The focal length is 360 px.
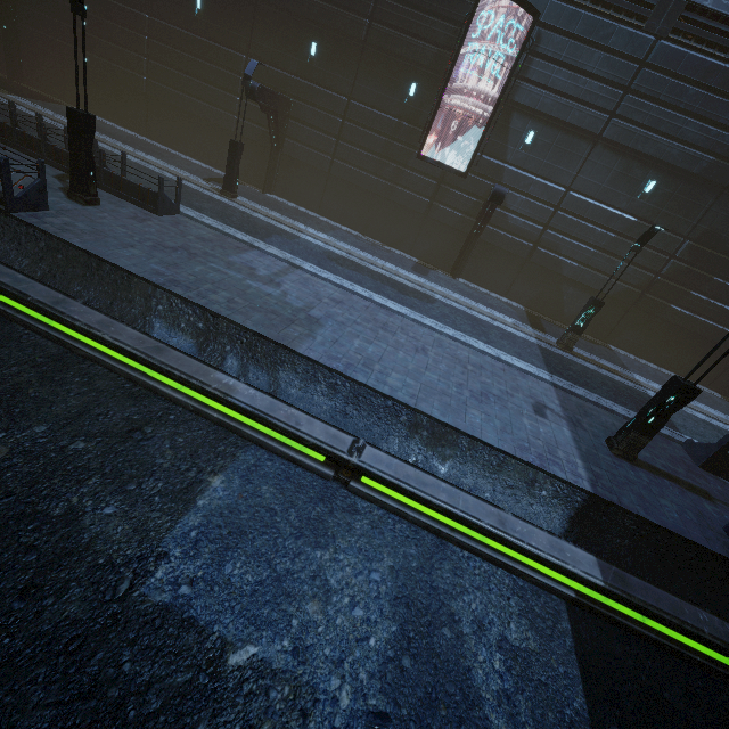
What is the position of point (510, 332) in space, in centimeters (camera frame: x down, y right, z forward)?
(-141, 637, 1585)

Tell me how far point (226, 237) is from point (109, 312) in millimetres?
5688

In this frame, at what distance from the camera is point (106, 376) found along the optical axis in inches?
292

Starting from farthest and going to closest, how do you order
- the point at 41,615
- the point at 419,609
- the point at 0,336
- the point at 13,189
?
1. the point at 13,189
2. the point at 0,336
3. the point at 419,609
4. the point at 41,615

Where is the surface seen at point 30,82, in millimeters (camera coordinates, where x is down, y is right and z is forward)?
(-18007, -21353, 23281)

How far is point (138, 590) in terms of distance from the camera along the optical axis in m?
4.70

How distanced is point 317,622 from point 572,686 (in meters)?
4.12

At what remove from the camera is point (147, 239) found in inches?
424

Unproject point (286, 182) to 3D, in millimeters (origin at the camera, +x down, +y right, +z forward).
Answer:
(-10755, -4619, 21578)

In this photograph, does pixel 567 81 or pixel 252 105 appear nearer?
pixel 567 81

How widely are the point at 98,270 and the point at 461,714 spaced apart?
37.2ft

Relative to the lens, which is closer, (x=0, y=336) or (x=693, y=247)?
(x=0, y=336)

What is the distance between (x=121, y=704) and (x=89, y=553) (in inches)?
72.3

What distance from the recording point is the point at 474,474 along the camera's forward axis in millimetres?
8211

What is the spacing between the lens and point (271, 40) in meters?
18.8

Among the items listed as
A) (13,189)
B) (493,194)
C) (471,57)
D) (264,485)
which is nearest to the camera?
(264,485)

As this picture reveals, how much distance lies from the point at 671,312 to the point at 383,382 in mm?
18644

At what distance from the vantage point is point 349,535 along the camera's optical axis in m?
6.38

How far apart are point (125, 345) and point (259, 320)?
115 inches

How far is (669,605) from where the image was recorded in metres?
6.65

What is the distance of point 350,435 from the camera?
7402 millimetres

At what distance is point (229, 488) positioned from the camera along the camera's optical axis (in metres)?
6.34

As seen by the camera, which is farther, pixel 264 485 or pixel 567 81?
pixel 567 81
